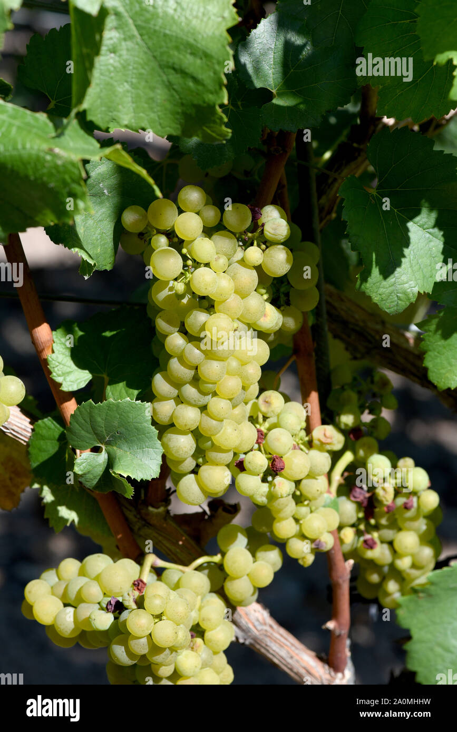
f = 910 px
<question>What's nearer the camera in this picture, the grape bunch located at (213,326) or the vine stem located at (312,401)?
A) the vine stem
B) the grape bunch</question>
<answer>B)</answer>
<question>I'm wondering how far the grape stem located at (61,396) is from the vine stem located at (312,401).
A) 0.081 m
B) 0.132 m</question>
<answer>B)</answer>
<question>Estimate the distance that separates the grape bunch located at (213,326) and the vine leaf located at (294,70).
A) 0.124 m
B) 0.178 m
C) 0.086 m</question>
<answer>A)</answer>
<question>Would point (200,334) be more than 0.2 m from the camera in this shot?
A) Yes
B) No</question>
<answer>A)</answer>
